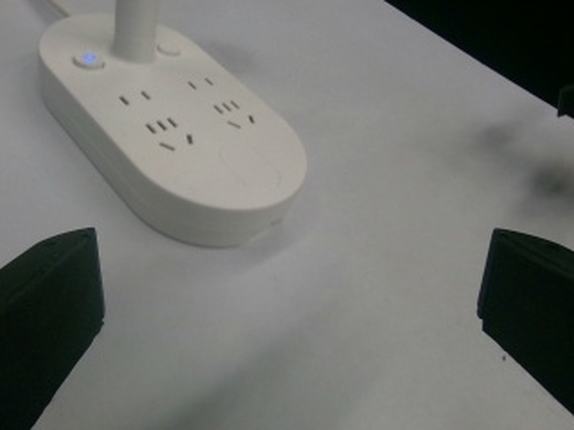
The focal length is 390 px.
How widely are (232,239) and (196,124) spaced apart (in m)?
0.064

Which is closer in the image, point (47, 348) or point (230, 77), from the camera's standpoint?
point (47, 348)

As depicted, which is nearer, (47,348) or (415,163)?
(47,348)

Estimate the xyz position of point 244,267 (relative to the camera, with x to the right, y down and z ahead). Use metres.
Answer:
(-0.021, 0.026, 0.191)

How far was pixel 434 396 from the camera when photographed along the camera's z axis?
0.182m

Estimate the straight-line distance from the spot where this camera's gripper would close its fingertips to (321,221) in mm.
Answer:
119

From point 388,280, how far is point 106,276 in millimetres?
146

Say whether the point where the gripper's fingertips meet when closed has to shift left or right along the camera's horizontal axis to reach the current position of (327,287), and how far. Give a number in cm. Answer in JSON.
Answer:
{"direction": "right", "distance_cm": 2.0}

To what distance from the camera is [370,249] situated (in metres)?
0.230

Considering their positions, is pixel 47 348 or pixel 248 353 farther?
pixel 248 353

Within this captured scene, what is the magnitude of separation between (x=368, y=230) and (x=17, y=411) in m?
0.207

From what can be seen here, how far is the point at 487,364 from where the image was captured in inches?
8.09

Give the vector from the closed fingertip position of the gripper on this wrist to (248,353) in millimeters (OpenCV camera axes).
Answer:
(-17, 51, 49)

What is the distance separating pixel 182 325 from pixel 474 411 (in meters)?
0.139

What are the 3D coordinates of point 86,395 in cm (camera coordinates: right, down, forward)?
(-7.1, 6.4, 13.1)

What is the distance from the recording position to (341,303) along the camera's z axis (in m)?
0.198

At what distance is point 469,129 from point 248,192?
0.288m

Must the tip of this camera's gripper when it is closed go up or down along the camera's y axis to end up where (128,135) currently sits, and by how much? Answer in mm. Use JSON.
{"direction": "up", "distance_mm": 45}

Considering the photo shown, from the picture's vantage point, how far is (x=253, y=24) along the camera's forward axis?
377 mm

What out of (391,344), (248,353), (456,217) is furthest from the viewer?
(456,217)

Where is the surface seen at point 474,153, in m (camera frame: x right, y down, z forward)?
(0.164, -0.055, 0.357)

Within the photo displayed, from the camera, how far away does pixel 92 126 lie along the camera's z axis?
0.181 metres

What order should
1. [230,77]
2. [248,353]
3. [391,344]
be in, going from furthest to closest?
[230,77] > [391,344] > [248,353]

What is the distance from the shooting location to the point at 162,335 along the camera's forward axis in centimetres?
15.5

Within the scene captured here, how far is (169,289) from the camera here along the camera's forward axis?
16.9cm

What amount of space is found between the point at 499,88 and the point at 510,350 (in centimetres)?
48.8

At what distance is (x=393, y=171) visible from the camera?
294 millimetres
